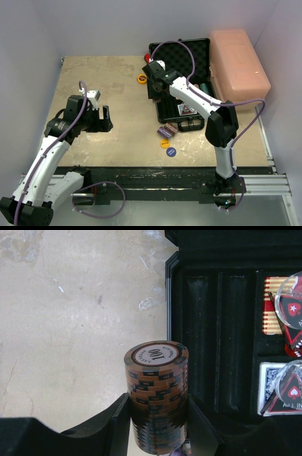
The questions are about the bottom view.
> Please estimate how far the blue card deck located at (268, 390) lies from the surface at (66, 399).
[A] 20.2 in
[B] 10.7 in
B
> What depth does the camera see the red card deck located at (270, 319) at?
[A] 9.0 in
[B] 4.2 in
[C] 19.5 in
A
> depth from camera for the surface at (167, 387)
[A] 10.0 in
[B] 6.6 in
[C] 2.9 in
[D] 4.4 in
D
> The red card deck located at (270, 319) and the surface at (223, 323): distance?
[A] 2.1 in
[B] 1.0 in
A
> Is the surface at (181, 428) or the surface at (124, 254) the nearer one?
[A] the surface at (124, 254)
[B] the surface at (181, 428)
B
